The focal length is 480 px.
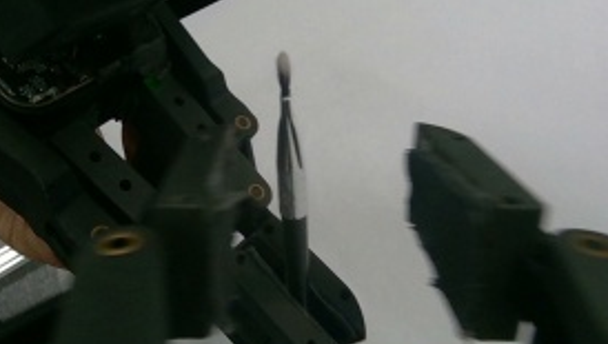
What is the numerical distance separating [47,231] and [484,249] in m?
0.098

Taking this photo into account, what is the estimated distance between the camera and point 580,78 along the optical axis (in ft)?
1.014

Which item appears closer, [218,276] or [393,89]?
[218,276]

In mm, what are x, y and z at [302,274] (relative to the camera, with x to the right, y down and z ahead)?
(-1, 26, 128)

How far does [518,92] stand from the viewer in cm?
31.3

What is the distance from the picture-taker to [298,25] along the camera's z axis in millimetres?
425

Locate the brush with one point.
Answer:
(289, 198)

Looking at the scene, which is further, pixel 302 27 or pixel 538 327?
pixel 302 27

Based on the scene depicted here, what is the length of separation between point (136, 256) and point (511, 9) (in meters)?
0.382

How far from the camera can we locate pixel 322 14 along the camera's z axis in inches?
16.89

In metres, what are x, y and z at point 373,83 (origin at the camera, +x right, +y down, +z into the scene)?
(0.050, -0.065, 0.351)

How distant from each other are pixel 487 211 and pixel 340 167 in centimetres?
22.8

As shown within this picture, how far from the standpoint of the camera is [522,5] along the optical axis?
0.372 metres

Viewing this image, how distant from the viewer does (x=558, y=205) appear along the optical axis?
0.835 feet

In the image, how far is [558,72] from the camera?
31.8 cm

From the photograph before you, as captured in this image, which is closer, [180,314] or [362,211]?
[180,314]

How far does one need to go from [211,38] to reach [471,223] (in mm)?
402

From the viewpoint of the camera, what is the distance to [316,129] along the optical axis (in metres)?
0.332
